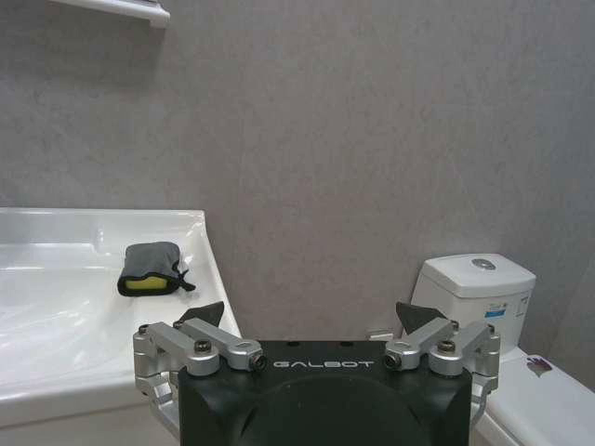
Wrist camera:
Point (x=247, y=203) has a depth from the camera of 88 cm.
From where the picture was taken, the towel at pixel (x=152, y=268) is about 61 cm away.
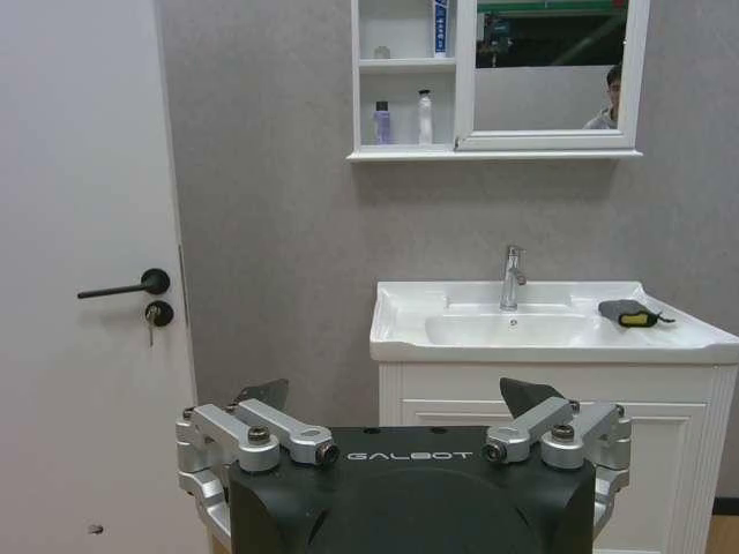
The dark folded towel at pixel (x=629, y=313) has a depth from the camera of 117 cm.
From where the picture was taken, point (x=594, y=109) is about 123 cm away.
